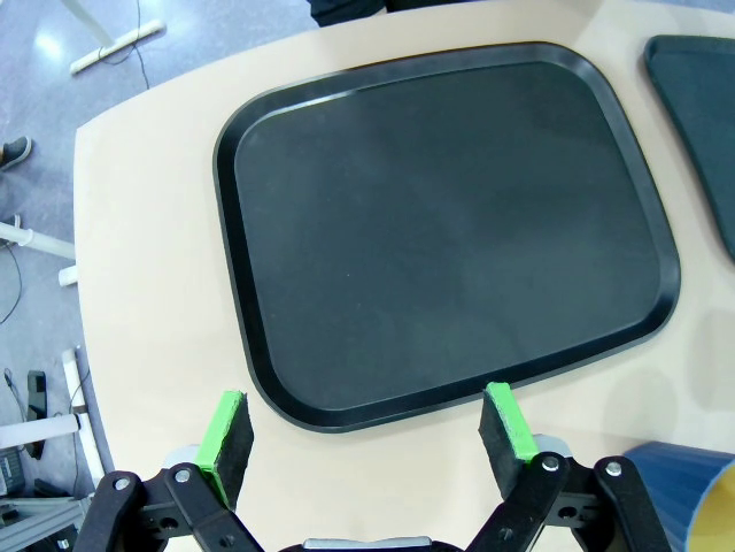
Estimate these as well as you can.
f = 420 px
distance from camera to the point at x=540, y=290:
28.7 cm
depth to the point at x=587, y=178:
29.7 cm
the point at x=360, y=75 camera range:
31.0 cm
